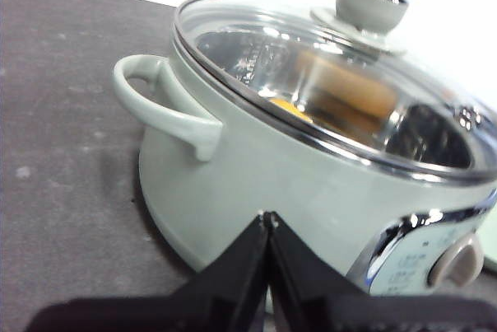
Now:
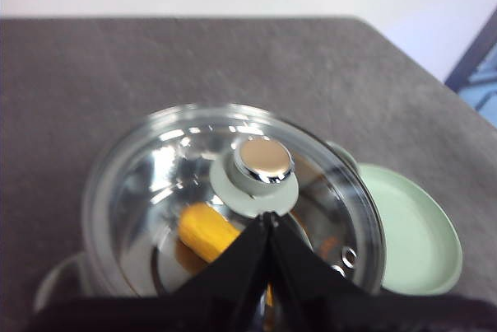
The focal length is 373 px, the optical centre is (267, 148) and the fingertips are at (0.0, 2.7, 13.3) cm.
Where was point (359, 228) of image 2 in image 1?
[476, 151]
